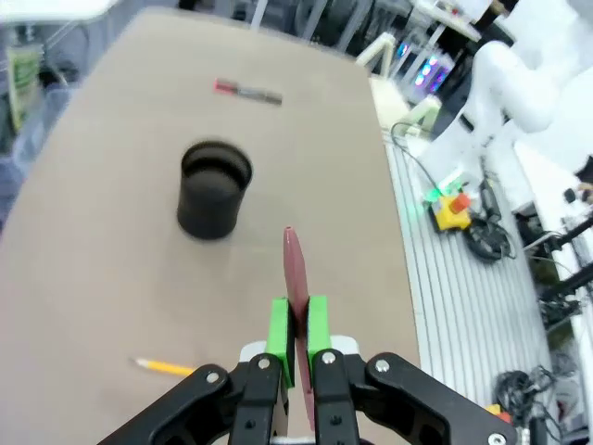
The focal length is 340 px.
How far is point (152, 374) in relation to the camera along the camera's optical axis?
1.076 feet

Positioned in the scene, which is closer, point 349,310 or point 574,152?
point 349,310

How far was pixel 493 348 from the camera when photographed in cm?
67.1

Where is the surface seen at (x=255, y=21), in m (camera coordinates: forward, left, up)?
(2.027, 0.301, 1.464)

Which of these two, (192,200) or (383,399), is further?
(192,200)

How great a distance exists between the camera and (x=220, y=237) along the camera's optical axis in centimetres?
43.4

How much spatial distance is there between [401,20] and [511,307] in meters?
2.22

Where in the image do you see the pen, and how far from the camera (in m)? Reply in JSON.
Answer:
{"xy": [296, 277], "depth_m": 0.136}

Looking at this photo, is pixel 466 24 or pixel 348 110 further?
pixel 466 24

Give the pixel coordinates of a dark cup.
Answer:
(214, 188)

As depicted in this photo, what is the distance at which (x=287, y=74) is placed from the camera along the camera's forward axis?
2.199 ft

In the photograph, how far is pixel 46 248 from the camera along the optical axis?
344mm

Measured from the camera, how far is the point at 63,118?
17.16 inches

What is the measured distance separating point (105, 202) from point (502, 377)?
85.4cm

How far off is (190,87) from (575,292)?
1.02 meters

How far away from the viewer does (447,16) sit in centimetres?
189.4

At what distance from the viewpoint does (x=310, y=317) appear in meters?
0.13

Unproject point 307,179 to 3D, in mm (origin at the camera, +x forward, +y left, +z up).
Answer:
(542, -14, 84)

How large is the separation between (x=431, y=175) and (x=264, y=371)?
2.815 feet
